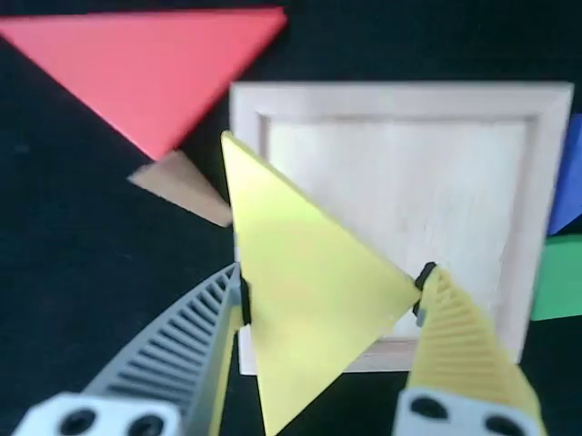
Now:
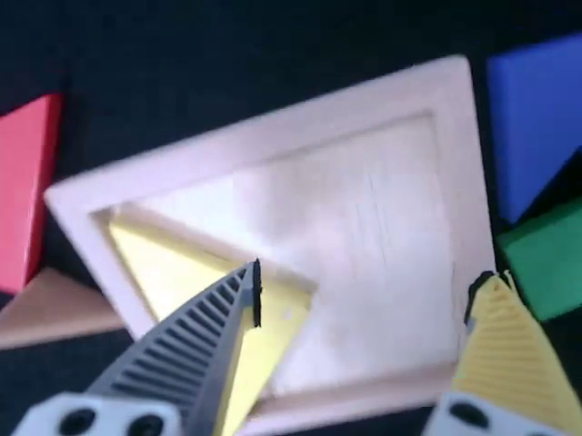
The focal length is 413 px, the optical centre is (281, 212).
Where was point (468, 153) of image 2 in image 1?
[548, 168]
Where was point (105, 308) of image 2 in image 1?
[218, 203]
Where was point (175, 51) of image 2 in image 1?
[389, 17]
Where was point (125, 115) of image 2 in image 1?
[326, 48]
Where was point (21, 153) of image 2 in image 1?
[232, 43]
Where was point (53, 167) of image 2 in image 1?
[241, 67]
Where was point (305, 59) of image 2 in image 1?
[471, 60]
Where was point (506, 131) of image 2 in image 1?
[575, 162]
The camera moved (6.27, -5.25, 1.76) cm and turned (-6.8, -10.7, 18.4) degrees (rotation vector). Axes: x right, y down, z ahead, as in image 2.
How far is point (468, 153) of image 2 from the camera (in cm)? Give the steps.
Same point in image 1: (548, 168)
Lens distortion: small
With the camera's turn undone = (548, 168) rotated by (6.8, 10.7, -18.4) degrees = (642, -6)
Shift in x = 642 - 468 = 174 px
Pixels from centre = 642 - 281 = 361 px
Depth = (focal length × move right - pixels from centre × move ahead) / shift = (413 × 6.27 - 361 × 1.76) / 174 = (2589.51 - 635.36) / 174 = 1954.15 / 174 = 11.2 cm
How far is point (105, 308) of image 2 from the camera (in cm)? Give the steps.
Same point in image 1: (218, 203)
Lens distortion: small
With the camera's turn undone = (218, 203) rotated by (6.8, 10.7, -18.4) degrees = (287, 163)
Shift in x = 287 - 105 = 182 px
Pixels from centre = 287 - 281 = 6 px
Depth = (focal length × move right - pixels from centre × move ahead) / shift = (413 × 6.27 - 6 × 1.76) / 182 = (2589.51 - 10.56) / 182 = 2578.95 / 182 = 14.2 cm
